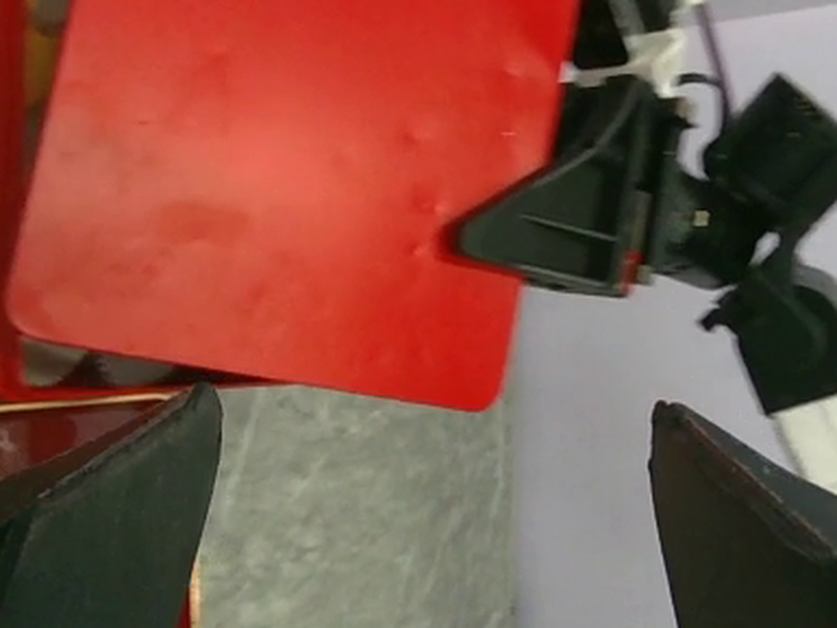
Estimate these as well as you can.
1. Sideways move to line up with the red lid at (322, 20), please. In millimeters, please. Use a full sentence.
The lateral shift required before the jaws line up with the red lid is 49 millimeters left.
2. Advance the TCP 340 millimeters along its approach direction: would it remain short of the red lid? Return a boolean.
False
